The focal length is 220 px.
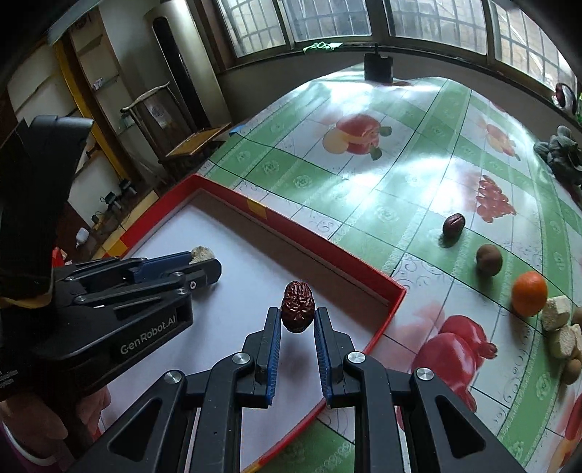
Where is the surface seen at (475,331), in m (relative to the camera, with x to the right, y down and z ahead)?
(0.129, 0.051, 0.114)

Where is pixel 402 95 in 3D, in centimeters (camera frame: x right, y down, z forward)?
(17.7, -26.5, 25.9)

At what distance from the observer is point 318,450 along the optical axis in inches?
3.85

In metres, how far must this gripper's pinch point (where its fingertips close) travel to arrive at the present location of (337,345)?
0.045

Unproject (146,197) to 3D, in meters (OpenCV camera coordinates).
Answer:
(-1.067, -0.446, 1.335)

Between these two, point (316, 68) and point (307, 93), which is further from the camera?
point (316, 68)

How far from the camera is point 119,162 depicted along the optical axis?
4.169 feet

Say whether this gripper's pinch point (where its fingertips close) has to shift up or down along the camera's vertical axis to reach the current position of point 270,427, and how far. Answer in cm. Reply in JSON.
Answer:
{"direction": "down", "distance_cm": 6.6}

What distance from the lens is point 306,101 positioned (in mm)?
294

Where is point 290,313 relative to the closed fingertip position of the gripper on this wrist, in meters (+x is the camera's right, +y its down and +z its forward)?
(-0.003, -0.007, -0.009)

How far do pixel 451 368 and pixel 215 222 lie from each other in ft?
0.806

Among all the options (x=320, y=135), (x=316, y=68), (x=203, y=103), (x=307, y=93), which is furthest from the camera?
(x=203, y=103)

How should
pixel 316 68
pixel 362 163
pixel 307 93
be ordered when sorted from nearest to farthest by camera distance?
pixel 362 163
pixel 307 93
pixel 316 68

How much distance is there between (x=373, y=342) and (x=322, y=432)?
2.57 inches

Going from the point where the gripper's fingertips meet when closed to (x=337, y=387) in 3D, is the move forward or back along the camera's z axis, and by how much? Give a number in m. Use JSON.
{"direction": "back", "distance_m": 0.062}

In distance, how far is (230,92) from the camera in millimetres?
1459

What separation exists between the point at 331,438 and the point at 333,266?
118 millimetres

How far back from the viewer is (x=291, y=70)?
43.12 inches

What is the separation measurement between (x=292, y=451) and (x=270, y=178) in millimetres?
264

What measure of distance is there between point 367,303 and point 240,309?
9.1 cm

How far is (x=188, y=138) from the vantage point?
1.375 meters

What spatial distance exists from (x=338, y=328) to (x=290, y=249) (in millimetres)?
76

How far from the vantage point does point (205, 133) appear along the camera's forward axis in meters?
1.315

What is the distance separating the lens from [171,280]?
0.108 m

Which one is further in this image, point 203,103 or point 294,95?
point 203,103

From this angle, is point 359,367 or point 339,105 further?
point 339,105

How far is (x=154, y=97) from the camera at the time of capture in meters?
1.036
